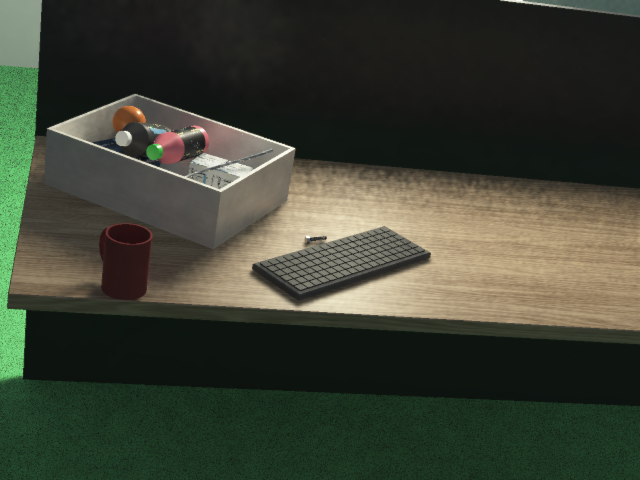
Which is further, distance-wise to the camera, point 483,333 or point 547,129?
point 547,129

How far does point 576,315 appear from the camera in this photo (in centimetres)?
211.1

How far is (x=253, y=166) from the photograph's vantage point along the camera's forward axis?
236.2cm

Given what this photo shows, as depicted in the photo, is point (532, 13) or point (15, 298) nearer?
point (15, 298)

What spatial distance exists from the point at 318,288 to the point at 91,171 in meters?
0.52

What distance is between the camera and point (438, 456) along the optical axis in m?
2.94

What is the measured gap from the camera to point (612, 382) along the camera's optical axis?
3.27 meters

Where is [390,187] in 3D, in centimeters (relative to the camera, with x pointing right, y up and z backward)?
(15.9, 11.8, -251.6)

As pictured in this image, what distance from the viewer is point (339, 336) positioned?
3.04m

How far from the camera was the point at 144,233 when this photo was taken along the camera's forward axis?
1.92 metres

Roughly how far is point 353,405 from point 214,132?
3.402ft

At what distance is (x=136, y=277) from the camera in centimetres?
188.5

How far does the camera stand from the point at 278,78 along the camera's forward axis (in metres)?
2.67

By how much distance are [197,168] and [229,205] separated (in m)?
0.17

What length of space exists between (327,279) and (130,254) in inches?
14.96

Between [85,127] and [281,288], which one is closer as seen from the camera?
[281,288]

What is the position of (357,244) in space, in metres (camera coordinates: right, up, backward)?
(0.074, -0.009, -2.193)

